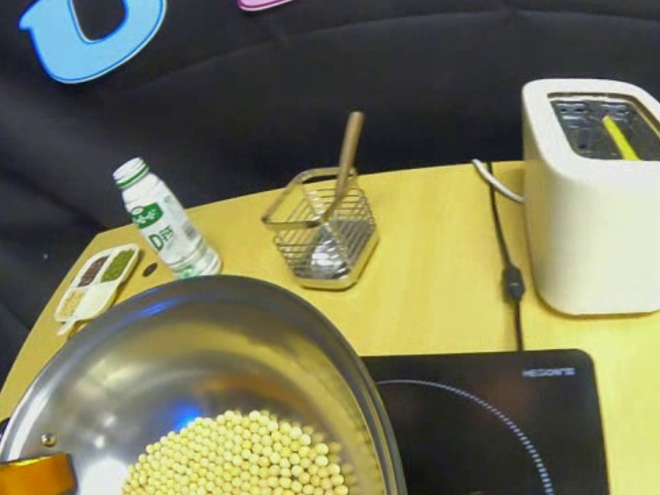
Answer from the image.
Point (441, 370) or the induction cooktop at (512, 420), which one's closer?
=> It looks like the induction cooktop at (512, 420) is nearer.
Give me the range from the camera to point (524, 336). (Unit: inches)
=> 13.1 inches, roughly.
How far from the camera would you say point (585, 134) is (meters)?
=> Approximately 0.311 meters.
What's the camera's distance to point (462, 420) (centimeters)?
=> Estimated at 24.6 centimeters.
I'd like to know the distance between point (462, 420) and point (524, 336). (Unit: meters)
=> roughly 0.125 meters
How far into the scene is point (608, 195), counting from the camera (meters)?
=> 0.235 meters or so.
